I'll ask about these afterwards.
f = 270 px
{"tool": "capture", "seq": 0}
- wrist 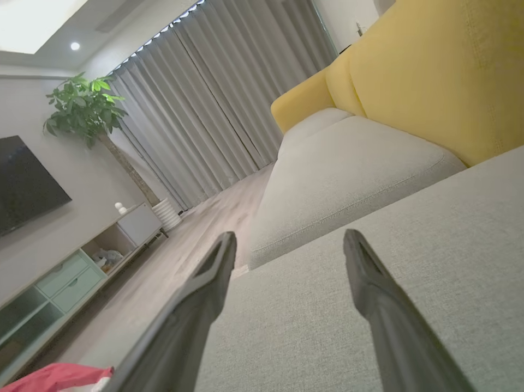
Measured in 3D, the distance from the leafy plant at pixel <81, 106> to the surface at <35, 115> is 45cm.
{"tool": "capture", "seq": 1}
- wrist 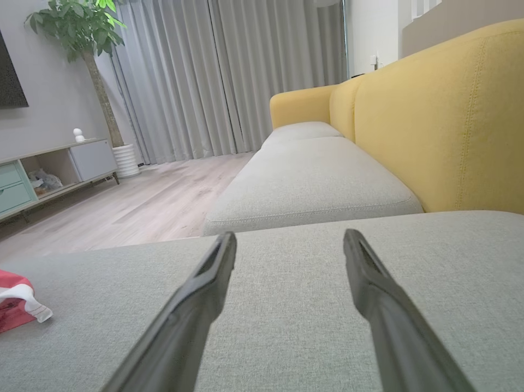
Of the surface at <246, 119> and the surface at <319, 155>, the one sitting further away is the surface at <246, 119>.
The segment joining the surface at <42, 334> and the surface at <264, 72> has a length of 362cm.
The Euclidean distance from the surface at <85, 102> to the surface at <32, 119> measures 73cm.
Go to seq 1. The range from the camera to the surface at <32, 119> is 256cm.
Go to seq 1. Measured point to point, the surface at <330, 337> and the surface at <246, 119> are 365cm apart.
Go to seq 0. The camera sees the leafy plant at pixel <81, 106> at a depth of 297cm.
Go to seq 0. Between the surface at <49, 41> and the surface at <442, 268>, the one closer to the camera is the surface at <442, 268>.
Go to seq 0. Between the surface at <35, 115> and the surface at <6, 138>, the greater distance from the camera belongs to the surface at <35, 115>.
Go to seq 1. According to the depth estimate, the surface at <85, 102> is 319cm from the camera.
